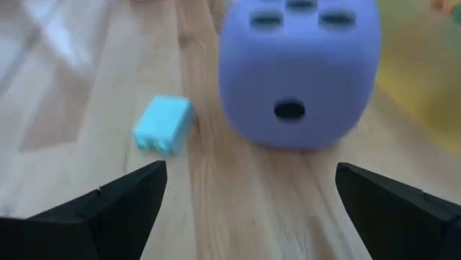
(1) If a portrait-mode effect kept the foreground crisp and blurred the background, which of the blue block seen at 160,130 or the die seen at 300,45 would end up blurrier?
Solution: The blue block
(2) To slide the blue block seen at 160,130 away from the die seen at 300,45, which way do I push it, left or right, from the camera's view?
Solution: Left
(3) Between the claim that the blue block seen at 160,130 is further left than the die seen at 300,45 and the claim that the die seen at 300,45 is further left than the blue block seen at 160,130, which is mistaken, the first claim or the second claim?
Solution: The second claim
(4) If the two objects were actually the same size, which would look smaller in the image, the blue block seen at 160,130 or the die seen at 300,45?
Solution: The blue block
